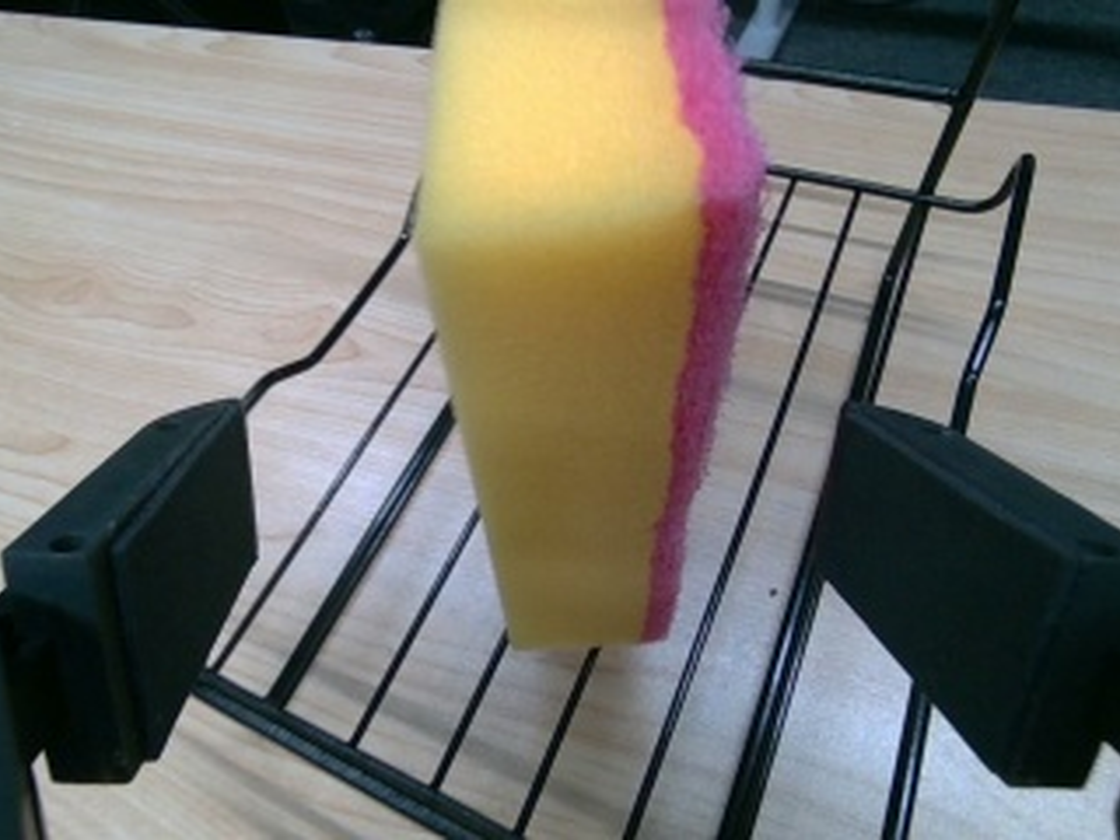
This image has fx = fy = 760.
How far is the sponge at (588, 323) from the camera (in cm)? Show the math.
True span ≈ 2.9 cm
Edges: (439, 323), (736, 323)
Span in pixels = 736 − 439 = 297 px
Depth = focal length × true span / span in pixels = 760 × 2.9 / 297 = 7.4 cm
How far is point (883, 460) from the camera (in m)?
0.09
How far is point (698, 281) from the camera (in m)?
0.07
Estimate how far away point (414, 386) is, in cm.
23.9
